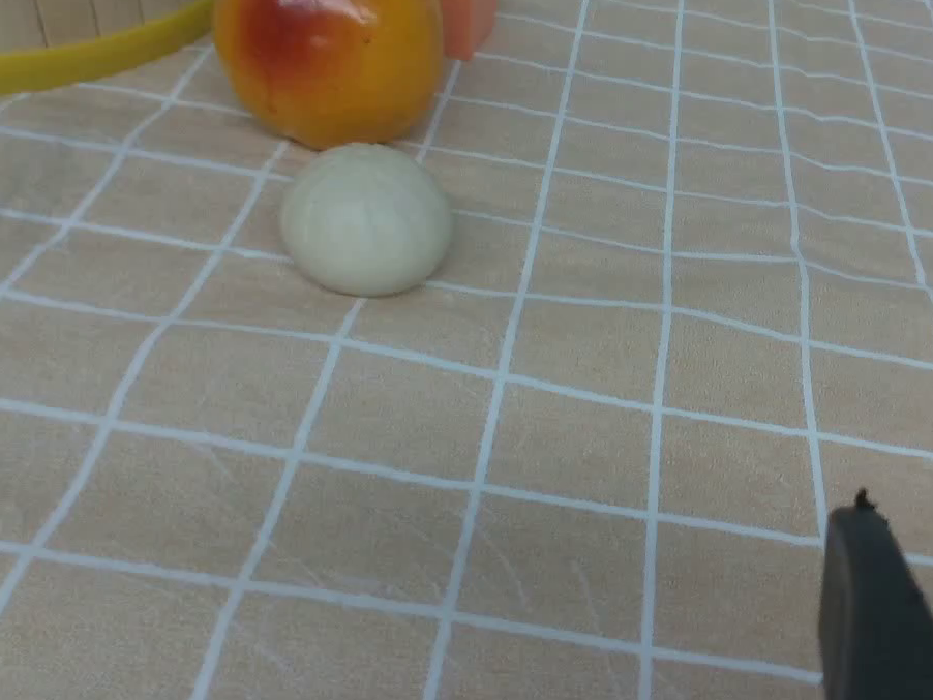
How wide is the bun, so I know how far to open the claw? 5.3 cm.
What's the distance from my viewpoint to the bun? 27.9 cm.
